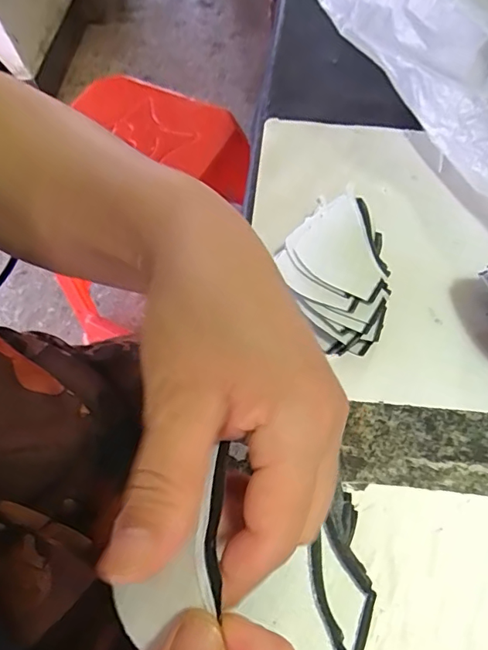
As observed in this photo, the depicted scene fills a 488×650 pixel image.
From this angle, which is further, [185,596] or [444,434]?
[444,434]

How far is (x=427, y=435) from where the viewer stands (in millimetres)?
291

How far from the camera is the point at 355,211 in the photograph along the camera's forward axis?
38.7cm

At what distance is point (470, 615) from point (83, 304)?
100.8 cm

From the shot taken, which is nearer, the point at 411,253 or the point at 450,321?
the point at 450,321

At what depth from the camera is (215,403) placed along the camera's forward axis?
0.157 m

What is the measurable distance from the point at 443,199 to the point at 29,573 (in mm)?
436

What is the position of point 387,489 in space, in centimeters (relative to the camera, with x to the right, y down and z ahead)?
(8.8, 10.2, 27.7)

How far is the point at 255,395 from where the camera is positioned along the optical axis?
6.19 inches

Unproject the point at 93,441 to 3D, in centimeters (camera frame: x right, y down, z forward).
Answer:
(-12.6, 10.5, 42.9)

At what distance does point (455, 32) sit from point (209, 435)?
0.461 meters

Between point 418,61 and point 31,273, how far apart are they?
1.162 metres

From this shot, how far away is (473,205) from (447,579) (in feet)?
1.009

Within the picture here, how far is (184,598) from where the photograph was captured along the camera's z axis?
15.7 cm

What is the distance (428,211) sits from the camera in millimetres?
426

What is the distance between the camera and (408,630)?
23.4 centimetres

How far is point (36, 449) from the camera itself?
0.359m

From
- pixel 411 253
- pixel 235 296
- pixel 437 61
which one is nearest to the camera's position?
pixel 235 296

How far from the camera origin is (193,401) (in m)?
0.158

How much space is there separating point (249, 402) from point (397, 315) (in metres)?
0.250

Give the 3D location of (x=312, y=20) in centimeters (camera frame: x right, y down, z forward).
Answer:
(8.2, -32.7, 59.4)

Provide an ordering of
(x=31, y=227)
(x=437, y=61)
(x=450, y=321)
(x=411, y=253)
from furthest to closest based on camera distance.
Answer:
(x=437, y=61)
(x=411, y=253)
(x=450, y=321)
(x=31, y=227)

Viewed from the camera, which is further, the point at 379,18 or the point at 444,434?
the point at 379,18
